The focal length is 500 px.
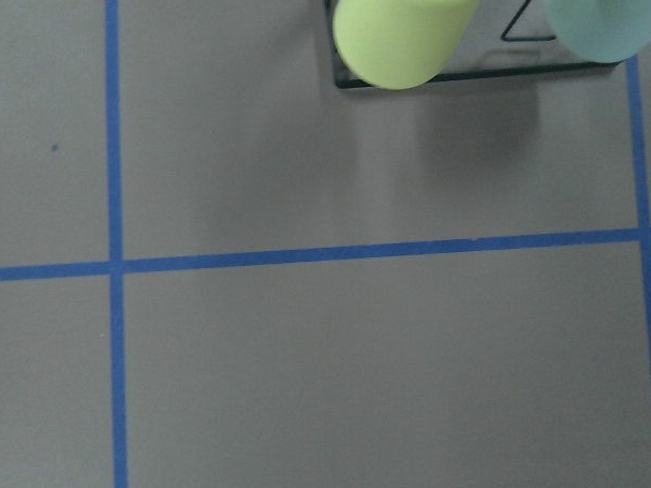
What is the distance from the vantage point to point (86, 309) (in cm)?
37.2

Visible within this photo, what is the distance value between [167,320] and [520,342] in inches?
10.09

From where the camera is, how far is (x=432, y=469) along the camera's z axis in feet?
1.14

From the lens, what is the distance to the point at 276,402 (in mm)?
358

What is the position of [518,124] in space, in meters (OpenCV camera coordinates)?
(0.144, -0.089, 0.372)

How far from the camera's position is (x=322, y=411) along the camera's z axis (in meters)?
0.36

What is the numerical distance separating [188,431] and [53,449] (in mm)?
102

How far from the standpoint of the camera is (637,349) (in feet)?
1.15

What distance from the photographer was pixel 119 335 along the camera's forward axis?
37.0 cm

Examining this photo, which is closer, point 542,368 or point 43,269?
point 542,368

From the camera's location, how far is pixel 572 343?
35.3cm

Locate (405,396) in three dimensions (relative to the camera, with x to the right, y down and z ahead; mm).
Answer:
(57, 108, 354)

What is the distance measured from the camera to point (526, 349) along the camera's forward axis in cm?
35.4

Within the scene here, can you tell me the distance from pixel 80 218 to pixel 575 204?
14.55 inches

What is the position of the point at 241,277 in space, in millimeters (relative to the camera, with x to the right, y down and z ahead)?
(-62, 25, 369)

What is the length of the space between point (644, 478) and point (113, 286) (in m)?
0.40

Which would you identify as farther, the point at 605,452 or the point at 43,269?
the point at 43,269

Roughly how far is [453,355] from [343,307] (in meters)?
0.09

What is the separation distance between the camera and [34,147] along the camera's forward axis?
0.39 meters

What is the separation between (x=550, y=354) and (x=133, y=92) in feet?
1.21
